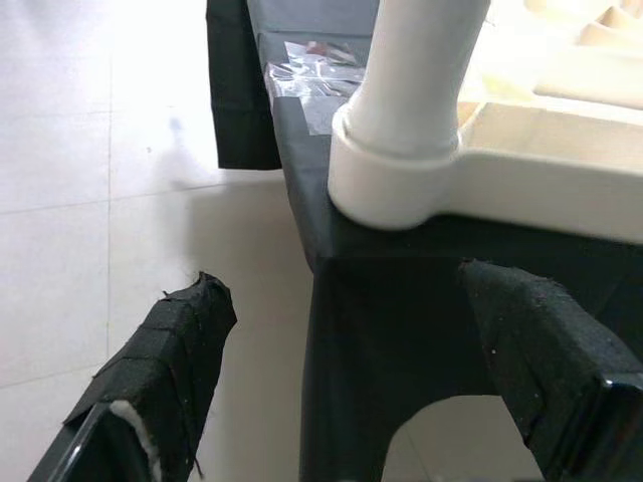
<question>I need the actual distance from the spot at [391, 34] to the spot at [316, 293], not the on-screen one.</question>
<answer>Around 4.1 in.</answer>
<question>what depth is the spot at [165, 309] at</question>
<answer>Around 3.2 in.</answer>
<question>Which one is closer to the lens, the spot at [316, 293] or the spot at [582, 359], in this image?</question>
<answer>The spot at [582, 359].</answer>
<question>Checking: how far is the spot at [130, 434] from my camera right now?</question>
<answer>Around 2.4 in.</answer>
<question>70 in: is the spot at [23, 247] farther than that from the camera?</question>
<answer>No.</answer>
